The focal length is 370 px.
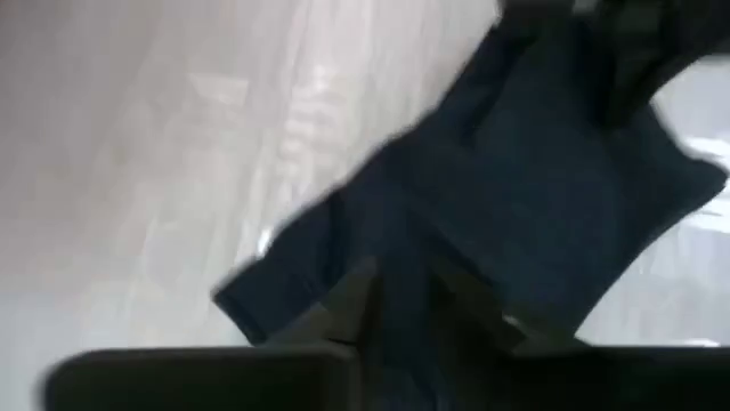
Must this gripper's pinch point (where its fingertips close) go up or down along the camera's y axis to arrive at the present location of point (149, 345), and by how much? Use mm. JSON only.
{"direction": "down", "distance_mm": 57}

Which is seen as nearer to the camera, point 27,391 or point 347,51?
point 27,391

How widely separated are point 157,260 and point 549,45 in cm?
29.5

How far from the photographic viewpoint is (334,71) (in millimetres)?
258

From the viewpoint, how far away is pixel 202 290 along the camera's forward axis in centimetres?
21.4

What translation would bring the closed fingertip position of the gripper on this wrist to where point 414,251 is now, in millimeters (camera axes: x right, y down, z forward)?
(19, 7, 120)

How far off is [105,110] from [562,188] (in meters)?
0.303

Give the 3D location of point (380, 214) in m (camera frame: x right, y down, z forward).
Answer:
(0.008, 0.003, 0.233)

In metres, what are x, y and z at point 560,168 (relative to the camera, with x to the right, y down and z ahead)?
(0.131, -0.028, 0.251)

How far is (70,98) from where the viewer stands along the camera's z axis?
0.759ft

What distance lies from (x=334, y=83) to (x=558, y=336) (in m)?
0.229

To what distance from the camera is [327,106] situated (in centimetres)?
25.1

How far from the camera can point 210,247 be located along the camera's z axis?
0.220 m

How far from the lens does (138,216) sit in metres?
0.219

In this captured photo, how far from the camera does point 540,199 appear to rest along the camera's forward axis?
0.245 m

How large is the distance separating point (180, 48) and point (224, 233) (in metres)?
0.133

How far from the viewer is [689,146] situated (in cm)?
27.7

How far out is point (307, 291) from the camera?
0.216m

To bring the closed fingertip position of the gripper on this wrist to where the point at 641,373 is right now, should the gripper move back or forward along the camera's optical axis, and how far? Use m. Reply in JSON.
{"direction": "back", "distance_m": 0.074}

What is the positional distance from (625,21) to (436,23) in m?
0.123

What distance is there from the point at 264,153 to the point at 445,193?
0.120 meters

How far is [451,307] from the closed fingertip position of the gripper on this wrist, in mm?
29

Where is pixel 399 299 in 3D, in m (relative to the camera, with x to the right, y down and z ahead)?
(0.019, 0.054, 0.221)
